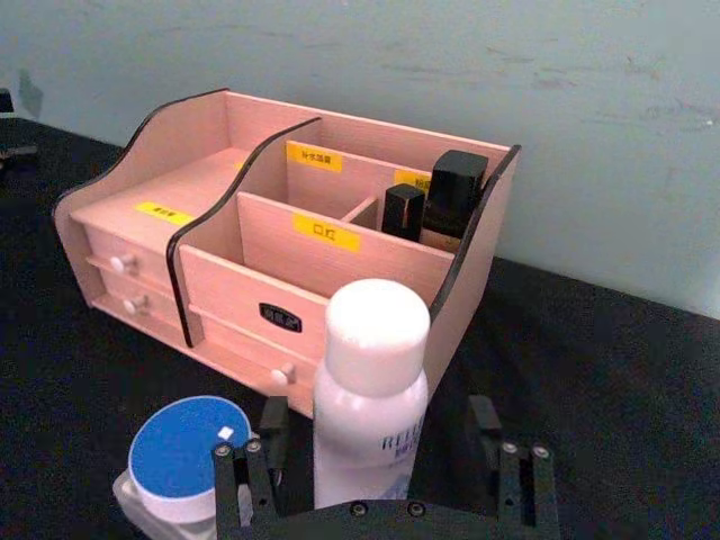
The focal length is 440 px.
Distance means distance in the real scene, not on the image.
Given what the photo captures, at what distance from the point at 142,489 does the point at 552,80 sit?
0.401m

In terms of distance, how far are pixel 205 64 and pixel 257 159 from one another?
286 mm

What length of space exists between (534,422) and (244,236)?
0.778 feet

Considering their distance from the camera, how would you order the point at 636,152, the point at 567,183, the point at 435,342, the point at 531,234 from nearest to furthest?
the point at 435,342 → the point at 636,152 → the point at 567,183 → the point at 531,234

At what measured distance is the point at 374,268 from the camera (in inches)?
11.01

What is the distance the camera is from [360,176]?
1.061 ft

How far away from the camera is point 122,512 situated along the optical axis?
23.2 centimetres

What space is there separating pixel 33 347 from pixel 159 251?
13.6 cm

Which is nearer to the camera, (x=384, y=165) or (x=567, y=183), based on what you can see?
(x=384, y=165)

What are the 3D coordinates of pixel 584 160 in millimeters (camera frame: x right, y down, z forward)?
(199, -97, 386)

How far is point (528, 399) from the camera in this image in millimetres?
302

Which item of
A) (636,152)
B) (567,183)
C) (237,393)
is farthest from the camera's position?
(567,183)

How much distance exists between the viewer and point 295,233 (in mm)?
299

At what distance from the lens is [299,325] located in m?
0.252

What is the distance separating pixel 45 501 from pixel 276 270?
0.614ft

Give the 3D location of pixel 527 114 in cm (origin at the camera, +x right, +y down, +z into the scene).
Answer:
(15.0, -13.8, 38.9)

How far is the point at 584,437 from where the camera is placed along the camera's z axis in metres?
0.280

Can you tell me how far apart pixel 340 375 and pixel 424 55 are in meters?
0.352

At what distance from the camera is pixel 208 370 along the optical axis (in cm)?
31.3

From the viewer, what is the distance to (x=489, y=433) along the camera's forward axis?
5.67 inches

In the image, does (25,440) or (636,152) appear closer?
(25,440)

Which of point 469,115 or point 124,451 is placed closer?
point 124,451

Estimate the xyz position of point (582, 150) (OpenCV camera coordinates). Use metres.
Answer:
(0.196, -0.105, 0.383)
